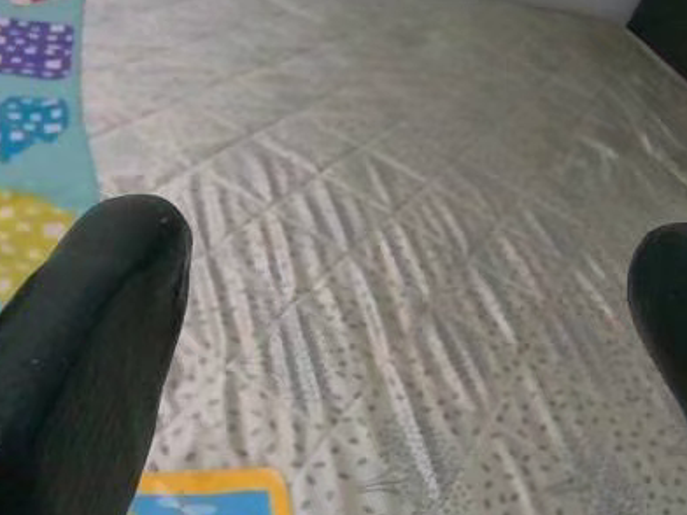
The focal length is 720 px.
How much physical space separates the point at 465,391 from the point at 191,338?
0.238m

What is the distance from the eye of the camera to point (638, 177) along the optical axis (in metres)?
1.089

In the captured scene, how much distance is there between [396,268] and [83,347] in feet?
2.171

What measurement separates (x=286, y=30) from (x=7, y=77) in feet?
1.440

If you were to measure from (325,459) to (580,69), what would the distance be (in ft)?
3.585

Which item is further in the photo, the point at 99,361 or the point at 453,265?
the point at 453,265

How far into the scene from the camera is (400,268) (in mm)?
728

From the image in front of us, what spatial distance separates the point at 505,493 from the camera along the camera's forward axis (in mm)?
564

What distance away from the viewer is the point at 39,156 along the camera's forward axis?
68.5 centimetres

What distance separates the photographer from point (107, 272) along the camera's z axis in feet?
0.257

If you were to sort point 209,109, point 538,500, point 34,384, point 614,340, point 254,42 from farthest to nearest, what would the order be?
point 254,42 → point 209,109 → point 614,340 → point 538,500 → point 34,384

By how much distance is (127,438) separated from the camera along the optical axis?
84mm

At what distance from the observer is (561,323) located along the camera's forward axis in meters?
0.745

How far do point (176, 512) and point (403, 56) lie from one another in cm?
84.7

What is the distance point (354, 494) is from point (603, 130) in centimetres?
87.6

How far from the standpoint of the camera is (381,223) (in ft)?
2.550

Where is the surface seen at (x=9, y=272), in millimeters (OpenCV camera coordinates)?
(-261, 11, 574)

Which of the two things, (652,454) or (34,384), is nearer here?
(34,384)

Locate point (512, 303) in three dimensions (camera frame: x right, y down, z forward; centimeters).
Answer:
(17.7, 4.8, 74.2)

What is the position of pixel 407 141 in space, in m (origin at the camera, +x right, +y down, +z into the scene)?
(0.086, -0.153, 0.931)

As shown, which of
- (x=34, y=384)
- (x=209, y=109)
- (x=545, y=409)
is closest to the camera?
(x=34, y=384)

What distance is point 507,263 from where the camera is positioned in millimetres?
793

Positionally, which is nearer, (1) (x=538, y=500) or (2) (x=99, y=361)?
(2) (x=99, y=361)
